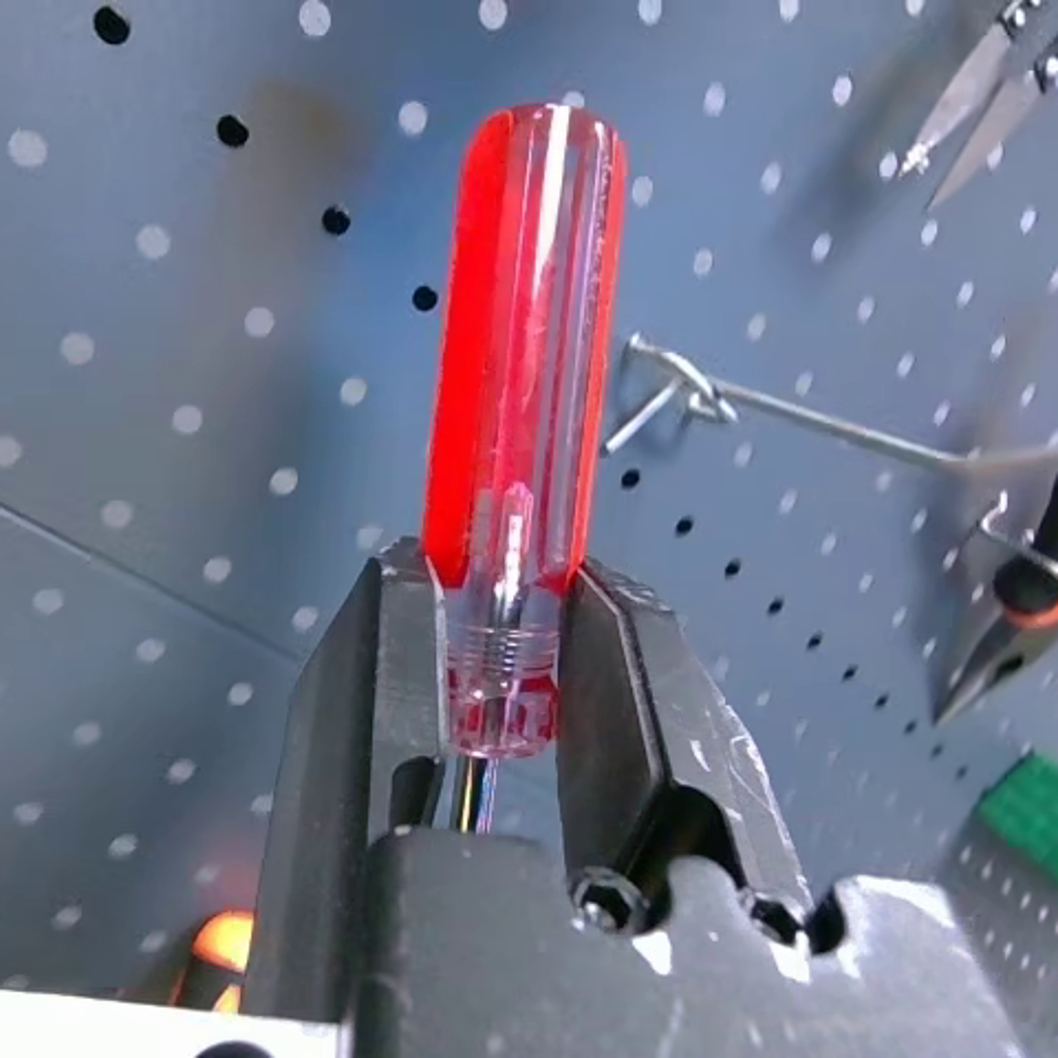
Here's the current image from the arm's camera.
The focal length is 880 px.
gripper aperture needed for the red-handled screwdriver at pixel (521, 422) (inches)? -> around 0.8 inches
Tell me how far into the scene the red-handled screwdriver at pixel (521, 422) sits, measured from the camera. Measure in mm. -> around 105 millimetres
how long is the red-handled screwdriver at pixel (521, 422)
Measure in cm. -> around 8.1 centimetres
